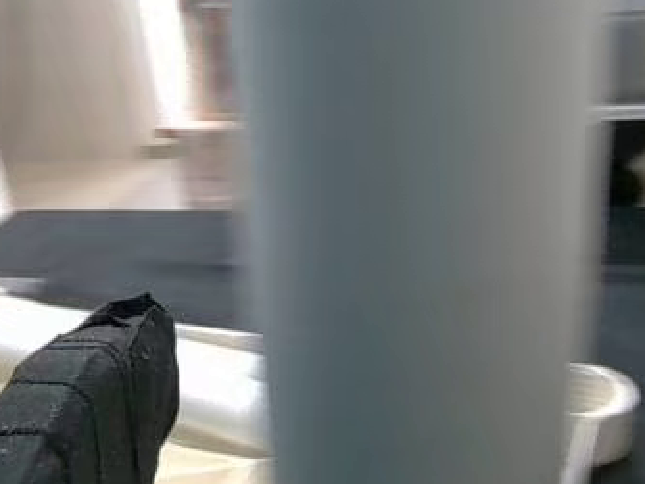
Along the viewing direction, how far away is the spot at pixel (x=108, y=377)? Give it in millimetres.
83 mm
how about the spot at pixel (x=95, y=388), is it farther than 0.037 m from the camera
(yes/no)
Yes
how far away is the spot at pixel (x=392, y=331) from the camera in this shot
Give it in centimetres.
7.9 cm
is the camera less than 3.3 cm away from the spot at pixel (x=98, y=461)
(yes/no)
No
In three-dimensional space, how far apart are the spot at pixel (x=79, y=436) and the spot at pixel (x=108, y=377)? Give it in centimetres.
1.0 cm
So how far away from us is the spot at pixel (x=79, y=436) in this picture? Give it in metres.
0.075 m
